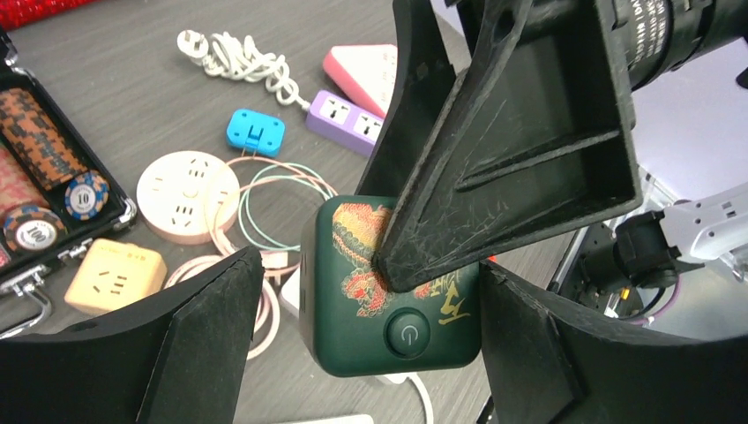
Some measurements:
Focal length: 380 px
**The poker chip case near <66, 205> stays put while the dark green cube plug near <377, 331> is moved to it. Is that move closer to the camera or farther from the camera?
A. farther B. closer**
A. farther

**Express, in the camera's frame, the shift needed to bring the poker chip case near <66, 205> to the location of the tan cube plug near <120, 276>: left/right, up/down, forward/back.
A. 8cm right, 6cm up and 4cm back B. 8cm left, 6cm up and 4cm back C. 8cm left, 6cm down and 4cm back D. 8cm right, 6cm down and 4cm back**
D. 8cm right, 6cm down and 4cm back

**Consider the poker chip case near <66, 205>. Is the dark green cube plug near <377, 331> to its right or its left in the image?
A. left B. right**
B. right

